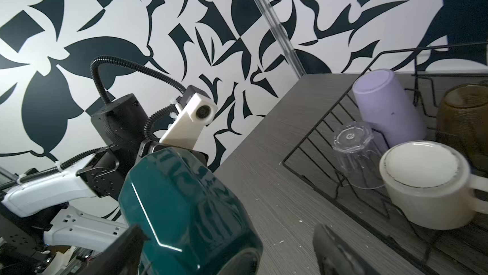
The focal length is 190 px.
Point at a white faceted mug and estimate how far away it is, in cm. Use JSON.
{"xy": [431, 183], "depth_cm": 22.5}
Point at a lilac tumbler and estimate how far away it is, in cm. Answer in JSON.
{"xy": [385, 106], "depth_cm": 31.7}
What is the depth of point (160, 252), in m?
0.115
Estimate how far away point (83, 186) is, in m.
0.327
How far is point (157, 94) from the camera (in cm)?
70.1
